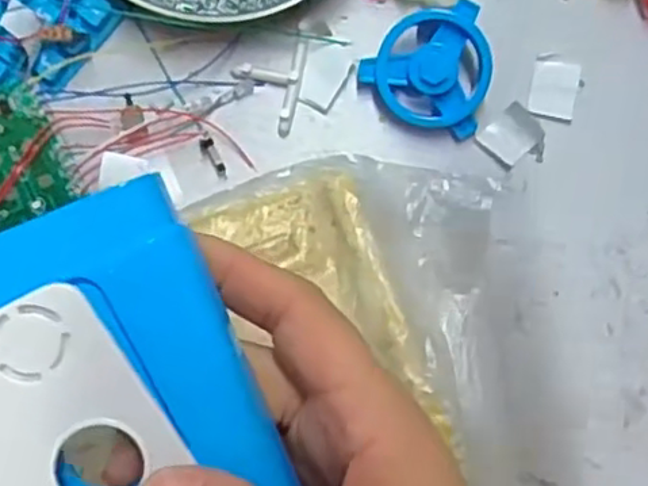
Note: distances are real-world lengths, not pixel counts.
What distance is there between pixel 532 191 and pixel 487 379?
0.084 m

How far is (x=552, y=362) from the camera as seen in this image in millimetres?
337

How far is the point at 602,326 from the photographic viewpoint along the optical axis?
33.9 centimetres

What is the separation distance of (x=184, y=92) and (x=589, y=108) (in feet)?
0.580

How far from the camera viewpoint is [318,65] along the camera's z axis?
0.347 metres

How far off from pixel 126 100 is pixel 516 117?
6.57 inches

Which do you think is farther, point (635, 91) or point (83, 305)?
point (635, 91)

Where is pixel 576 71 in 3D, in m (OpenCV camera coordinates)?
(0.112, -0.076, 0.353)

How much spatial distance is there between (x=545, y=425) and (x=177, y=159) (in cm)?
19.1

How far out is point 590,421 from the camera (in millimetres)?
334

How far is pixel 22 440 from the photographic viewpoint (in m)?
0.192

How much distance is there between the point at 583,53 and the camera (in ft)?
1.161

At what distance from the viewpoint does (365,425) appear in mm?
201

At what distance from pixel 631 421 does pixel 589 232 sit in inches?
3.21

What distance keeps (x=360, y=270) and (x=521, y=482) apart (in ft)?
0.380

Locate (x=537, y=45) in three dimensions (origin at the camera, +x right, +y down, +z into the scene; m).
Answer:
(0.095, -0.088, 0.355)

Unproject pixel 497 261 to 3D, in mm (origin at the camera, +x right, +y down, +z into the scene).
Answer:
(74, 8, 340)

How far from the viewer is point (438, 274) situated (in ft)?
1.088

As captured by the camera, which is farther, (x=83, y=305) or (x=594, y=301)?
(x=594, y=301)

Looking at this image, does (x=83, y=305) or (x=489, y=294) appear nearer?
(x=83, y=305)

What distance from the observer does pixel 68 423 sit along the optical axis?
0.194 meters
